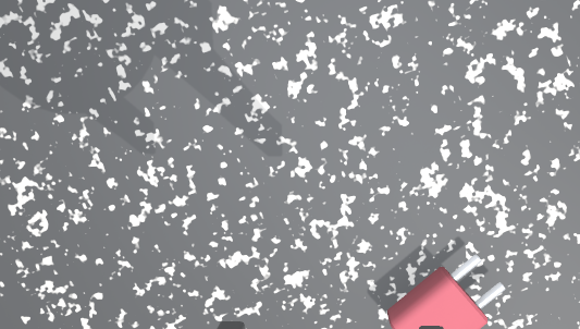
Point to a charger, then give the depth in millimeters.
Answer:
(441,306), 194 millimeters

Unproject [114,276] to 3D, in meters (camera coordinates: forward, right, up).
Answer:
(0.230, -0.088, -0.057)

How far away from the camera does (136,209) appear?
224 mm

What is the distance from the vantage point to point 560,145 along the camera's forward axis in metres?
0.199

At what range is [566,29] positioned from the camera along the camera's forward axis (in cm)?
19.3

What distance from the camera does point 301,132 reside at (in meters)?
0.212

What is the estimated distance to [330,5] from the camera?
204mm

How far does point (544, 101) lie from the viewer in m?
0.198

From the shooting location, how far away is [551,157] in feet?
0.657

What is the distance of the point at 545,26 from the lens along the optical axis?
194mm
